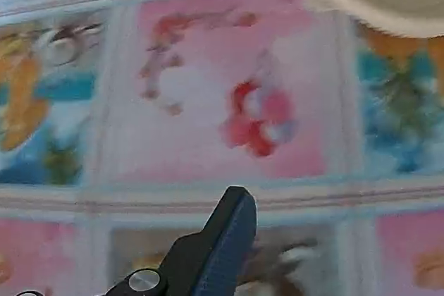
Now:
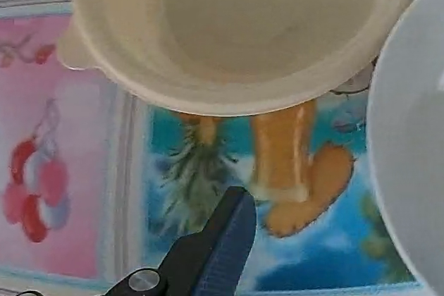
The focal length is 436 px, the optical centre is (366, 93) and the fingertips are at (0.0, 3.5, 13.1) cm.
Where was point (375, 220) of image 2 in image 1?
out of view
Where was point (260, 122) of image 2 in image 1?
[435, 57]
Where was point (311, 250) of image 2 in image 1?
out of view
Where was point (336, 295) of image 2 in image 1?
out of view
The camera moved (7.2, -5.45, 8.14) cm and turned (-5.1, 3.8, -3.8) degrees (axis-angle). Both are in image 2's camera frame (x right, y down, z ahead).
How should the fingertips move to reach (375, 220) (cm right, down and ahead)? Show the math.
Match in image 1: out of view, so can't triangulate
Depth ≈ 17.1 cm
Right of the camera = (x - centre x) · depth / focal length = (375 - 366) · 17.1 / 436 = 0.4 cm
Down from the camera = (y - centre y) · depth / focal length = (220 - 93) · 17.1 / 436 = 5.0 cm
From the fingertips = (right, down, depth) - fingertips = (0.4, 5.0, 17.1) - (0.0, 3.5, 13.1) = (0.4, 1.5, 4.0) cm
Between the fingers? no
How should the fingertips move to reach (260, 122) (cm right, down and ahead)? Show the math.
Match in image 1: (435, 57)
Lens distortion: small
Without the rotation = (435, 57) rotated by (5.1, -3.8, 3.8) degrees = (410, 22)
Parallax in x = 410 - 260 = 150 px
Pixels from centre = 410 - 366 = 44 px
Depth = (focal length · move right - pixels from centre · move ahead) / parallax = (436 · 7.2 - 44 · 8.14) / 150 = (3139.2 - 358.16) / 150 = 2781.04 / 150 = 18.5 cm
Right of the camera = (x - centre x) · depth / focal length = (260 - 366) · 18.5 / 436 = -4.5 cm
Down from the camera = (y - centre y) · depth / focal length = (122 - 93) · 18.5 / 436 = 1.2 cm
From the fingertips = (right, down, depth) - fingertips = (-4.5, 1.2, 18.5) - (0.0, 3.5, 13.1) = (-4.5, -2.3, 5.4) cm
Between the fingers? no
